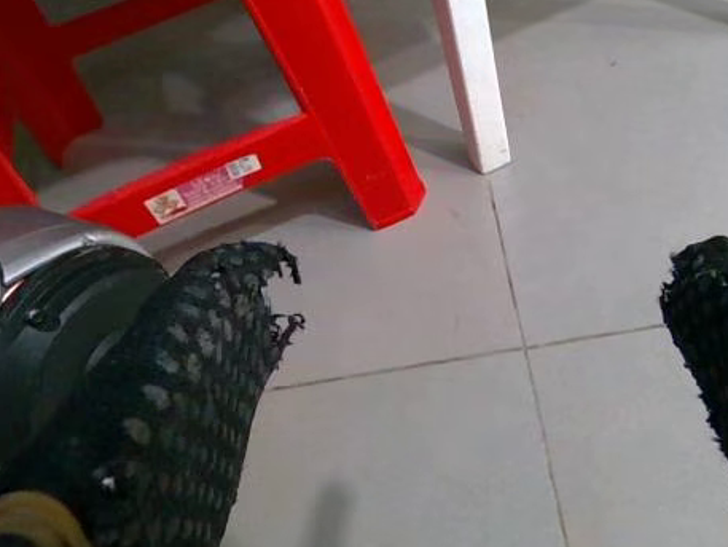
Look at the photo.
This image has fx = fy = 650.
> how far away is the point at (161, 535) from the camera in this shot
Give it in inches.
2.6 inches
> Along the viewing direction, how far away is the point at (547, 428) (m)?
0.454 meters
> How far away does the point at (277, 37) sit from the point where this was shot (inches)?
18.0 inches
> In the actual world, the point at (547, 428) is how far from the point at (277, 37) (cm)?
33.5 centimeters
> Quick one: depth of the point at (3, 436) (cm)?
21.5 centimeters
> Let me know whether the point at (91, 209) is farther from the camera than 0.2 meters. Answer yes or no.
yes
